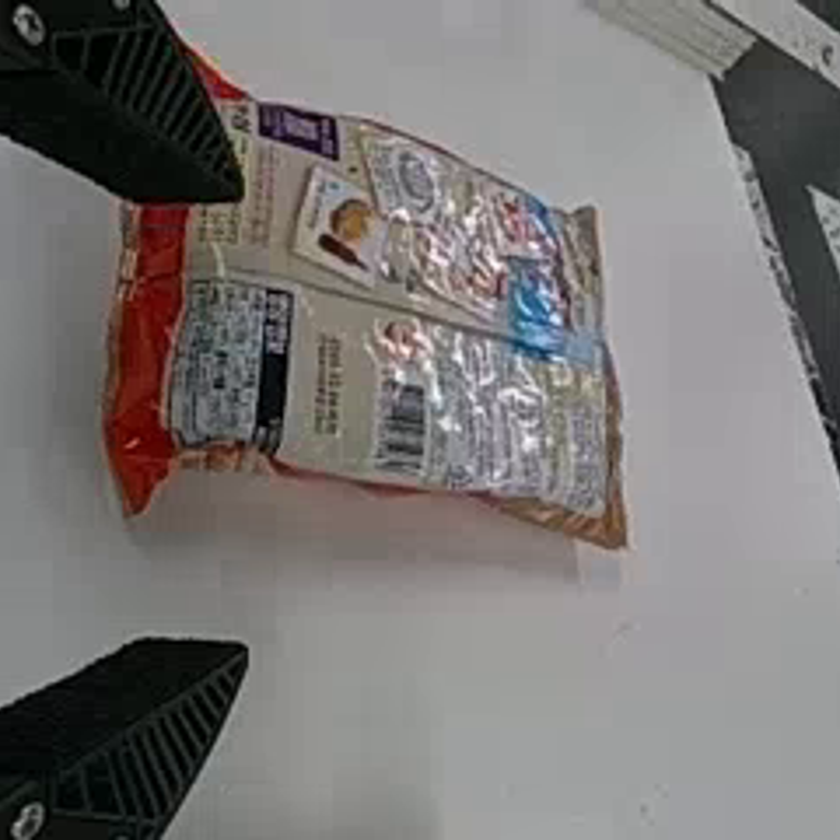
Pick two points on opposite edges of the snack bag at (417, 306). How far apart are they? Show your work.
Physical size ~ 18.9 cm
Edge pixels: (117, 287), (599, 319)
Size in the image = sqrt((599 - 117)**2 + (319 - 287)**2) = 483 px
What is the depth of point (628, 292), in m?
0.46
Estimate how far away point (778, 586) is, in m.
0.42
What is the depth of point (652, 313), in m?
0.47
